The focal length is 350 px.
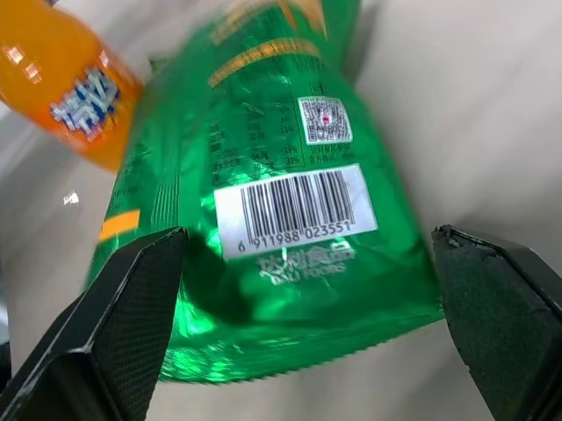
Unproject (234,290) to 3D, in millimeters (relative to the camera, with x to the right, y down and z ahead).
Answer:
(-11, 22, 93)

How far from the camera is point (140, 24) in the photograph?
325 millimetres

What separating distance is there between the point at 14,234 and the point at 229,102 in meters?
0.22

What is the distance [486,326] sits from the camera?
0.07m

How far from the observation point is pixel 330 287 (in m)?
0.09

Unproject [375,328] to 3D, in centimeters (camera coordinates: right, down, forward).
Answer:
(2.5, 3.0, 8.8)

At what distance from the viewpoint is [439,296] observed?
0.09m

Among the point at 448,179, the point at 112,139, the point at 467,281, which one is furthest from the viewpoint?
the point at 112,139

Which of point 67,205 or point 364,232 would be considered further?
point 67,205

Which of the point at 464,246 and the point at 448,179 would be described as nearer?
the point at 464,246

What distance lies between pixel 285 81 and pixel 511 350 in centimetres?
9.3

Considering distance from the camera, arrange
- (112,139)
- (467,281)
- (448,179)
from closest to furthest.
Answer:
(467,281) < (448,179) < (112,139)

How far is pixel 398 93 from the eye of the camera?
0.457 ft

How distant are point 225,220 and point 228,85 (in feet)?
0.17

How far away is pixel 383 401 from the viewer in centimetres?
8.8

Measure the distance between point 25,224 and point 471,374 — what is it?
28.3 cm

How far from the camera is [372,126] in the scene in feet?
0.36

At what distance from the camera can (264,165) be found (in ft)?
0.33

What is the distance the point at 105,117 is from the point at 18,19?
0.05 meters

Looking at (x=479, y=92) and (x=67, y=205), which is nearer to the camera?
(x=479, y=92)

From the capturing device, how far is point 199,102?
0.408ft

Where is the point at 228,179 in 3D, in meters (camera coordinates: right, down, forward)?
(-0.014, -0.009, 0.102)

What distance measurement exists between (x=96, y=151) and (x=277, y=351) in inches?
6.29
